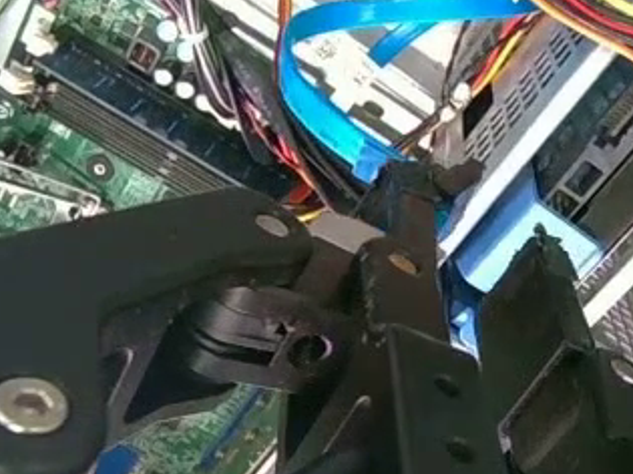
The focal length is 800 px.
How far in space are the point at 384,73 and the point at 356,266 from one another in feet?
0.725

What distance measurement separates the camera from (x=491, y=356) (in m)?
0.134

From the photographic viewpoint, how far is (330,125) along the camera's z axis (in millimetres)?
161

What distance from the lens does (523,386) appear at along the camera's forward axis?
0.121m

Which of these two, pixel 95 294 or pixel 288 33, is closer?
pixel 95 294

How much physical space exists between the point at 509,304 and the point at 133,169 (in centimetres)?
23.8

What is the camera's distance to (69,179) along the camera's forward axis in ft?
1.157

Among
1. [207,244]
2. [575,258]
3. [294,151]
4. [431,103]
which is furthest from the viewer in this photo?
[431,103]

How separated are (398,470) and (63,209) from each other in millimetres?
304

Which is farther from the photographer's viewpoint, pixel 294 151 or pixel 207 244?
pixel 294 151

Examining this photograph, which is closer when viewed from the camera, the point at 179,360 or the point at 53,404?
the point at 53,404

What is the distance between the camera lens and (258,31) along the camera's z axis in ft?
1.054

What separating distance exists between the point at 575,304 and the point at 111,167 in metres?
0.255

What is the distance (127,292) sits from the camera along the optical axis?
8.6cm

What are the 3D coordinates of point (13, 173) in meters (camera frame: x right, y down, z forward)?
(-0.123, -0.025, 0.345)

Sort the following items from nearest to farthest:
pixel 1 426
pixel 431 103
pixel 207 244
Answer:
pixel 1 426 < pixel 207 244 < pixel 431 103

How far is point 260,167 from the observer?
0.316m

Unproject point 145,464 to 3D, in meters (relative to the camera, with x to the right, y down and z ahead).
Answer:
(-0.090, 0.122, 0.432)

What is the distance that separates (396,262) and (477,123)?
12.8cm

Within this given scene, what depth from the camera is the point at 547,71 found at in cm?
19.7

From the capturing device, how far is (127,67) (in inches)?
12.65

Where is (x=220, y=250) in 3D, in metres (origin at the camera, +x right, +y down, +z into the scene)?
(-0.012, 0.002, 0.100)

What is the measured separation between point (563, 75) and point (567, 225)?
35 millimetres
